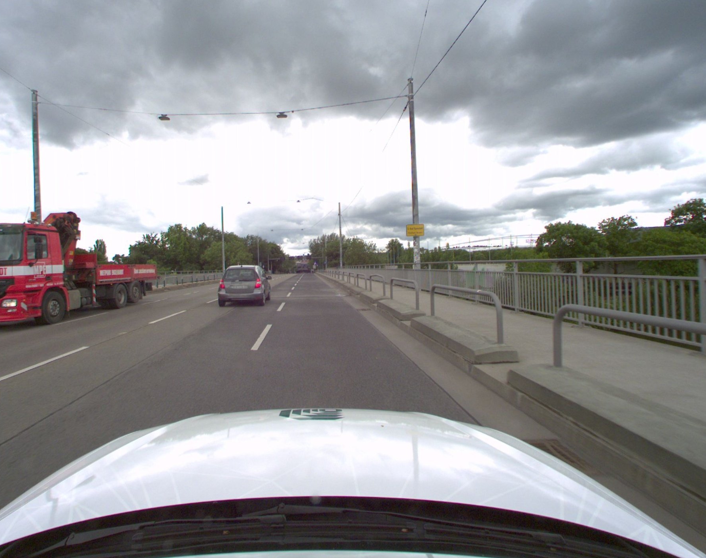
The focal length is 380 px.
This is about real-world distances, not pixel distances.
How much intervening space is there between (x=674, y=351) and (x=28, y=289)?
542 inches

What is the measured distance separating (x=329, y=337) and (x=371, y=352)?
4.95 feet

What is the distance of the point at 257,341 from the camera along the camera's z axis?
7.42 metres

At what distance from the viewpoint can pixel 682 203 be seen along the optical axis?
81.9 meters

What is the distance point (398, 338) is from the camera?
792 centimetres

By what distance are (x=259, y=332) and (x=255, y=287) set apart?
5.24 meters

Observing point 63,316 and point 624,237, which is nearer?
point 63,316

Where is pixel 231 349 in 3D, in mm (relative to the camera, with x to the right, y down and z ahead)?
(-2193, 1241, 6665)

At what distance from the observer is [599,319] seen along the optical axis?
763cm

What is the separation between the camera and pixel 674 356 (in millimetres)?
5594

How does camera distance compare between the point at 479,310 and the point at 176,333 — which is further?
the point at 479,310

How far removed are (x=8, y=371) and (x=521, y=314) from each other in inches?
397

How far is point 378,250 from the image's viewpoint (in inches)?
2594

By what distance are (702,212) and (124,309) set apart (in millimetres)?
96844

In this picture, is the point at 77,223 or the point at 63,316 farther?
the point at 77,223

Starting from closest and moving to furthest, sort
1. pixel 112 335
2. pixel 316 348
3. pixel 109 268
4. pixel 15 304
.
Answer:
pixel 316 348
pixel 112 335
pixel 15 304
pixel 109 268

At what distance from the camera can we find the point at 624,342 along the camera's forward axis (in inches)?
255

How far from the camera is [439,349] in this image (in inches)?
263

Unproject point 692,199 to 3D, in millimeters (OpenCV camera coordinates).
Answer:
(63039, -15024, 80625)

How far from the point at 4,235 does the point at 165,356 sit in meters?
9.23

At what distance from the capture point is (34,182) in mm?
17650

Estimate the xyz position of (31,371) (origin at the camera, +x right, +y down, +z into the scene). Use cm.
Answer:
(-467, 133, 507)

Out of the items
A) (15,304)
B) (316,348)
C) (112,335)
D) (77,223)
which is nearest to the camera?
(316,348)
